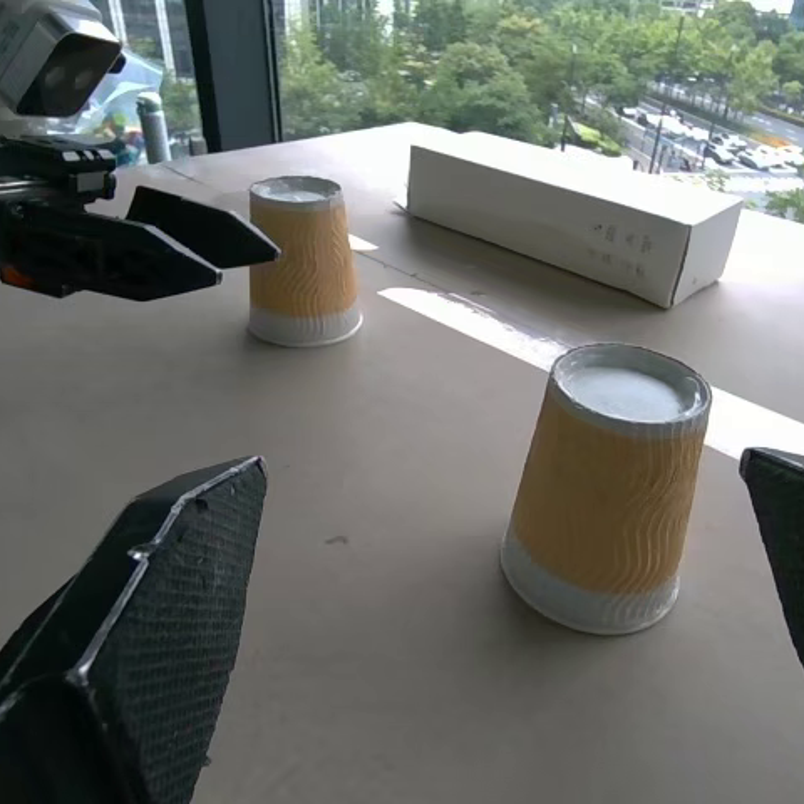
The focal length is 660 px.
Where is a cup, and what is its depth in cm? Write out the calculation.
Location: (593, 543)
Endpoints: (574, 628), (644, 349)
Size in pixels = √((644 − 574)² + (628 − 349)²) = 288 px
Actual size ≈ 10.3 cm
Depth = focal length × actual size / size in pixels = 660 × 10.3 / 288 = 23.6 cm
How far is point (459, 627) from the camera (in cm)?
23.5
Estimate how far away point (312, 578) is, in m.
0.253
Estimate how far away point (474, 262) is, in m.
0.515
